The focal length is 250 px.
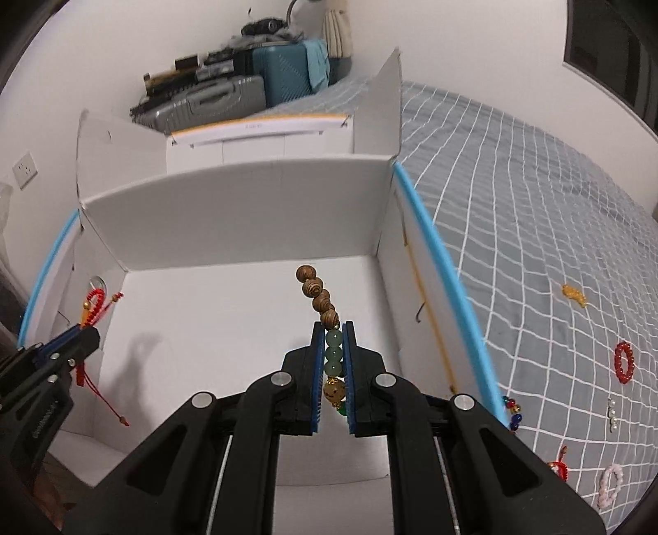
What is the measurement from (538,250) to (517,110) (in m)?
0.857

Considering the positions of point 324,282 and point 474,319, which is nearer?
point 474,319

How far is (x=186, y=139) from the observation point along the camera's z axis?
355 millimetres

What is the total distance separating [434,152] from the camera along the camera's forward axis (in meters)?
0.531

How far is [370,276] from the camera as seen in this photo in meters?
0.264

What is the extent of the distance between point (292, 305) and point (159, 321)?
15.0 centimetres

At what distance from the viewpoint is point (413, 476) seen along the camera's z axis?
37mm

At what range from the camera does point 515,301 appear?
9.89 inches

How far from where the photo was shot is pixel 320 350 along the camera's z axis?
3.53 inches

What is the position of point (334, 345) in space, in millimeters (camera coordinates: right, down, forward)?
(-1, 33, 104)

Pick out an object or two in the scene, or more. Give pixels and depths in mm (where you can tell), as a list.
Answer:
- red bracelet (98, 300)
- red bead ring (624, 362)
- pink ring (610, 490)
- grey checked bed (534, 230): 356 mm
- box floor (214, 313): 230 mm

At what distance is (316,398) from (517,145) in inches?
37.97

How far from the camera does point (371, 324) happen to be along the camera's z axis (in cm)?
23.0

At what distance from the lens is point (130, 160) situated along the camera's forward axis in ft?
0.829

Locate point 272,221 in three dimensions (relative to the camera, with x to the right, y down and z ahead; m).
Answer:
(-0.059, -0.043, 0.230)

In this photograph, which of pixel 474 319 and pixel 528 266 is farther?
pixel 528 266

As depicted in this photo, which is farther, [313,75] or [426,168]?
[313,75]

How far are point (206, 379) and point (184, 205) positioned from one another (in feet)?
0.521
